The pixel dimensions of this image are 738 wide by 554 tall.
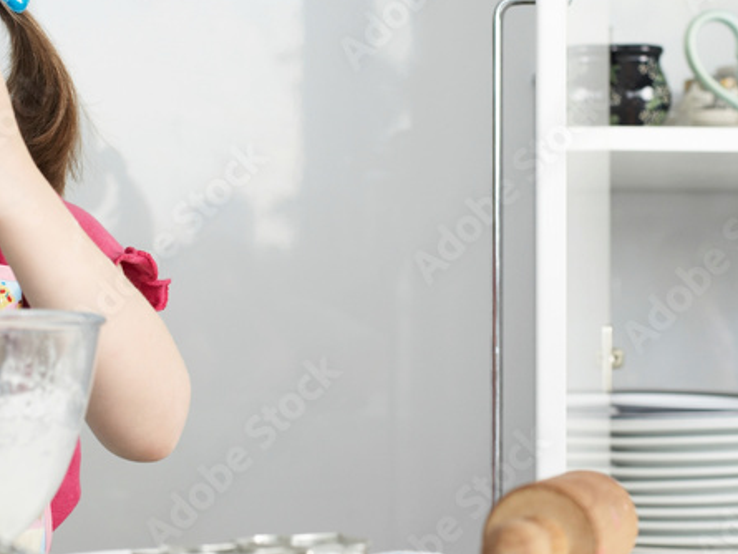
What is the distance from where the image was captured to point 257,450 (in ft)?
5.40

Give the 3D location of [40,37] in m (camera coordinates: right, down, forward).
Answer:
(-0.33, -0.24, 1.28)

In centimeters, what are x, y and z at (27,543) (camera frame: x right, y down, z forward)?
(-14, 11, 52)

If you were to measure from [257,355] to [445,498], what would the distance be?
298 mm

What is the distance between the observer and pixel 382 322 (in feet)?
5.43

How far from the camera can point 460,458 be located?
1663mm

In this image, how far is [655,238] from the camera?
1.53m

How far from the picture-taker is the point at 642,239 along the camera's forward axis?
5.02 ft

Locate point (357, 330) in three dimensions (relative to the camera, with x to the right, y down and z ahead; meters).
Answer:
(-0.02, 0.07, 1.66)

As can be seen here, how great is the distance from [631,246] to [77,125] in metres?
0.66

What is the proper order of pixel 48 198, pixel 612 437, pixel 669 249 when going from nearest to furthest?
pixel 48 198 < pixel 612 437 < pixel 669 249

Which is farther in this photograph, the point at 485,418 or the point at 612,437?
the point at 485,418

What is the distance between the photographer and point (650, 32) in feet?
5.05

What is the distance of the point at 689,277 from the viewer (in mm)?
1531

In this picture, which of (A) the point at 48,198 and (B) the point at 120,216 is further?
(B) the point at 120,216

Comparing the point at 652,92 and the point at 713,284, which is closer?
the point at 652,92

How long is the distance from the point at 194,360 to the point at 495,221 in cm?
49

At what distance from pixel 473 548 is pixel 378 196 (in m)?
0.46

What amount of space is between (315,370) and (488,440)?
0.77 ft

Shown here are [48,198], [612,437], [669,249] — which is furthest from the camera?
[669,249]

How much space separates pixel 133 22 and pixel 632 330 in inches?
28.7

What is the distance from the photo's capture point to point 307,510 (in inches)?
64.8

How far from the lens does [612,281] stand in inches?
60.6
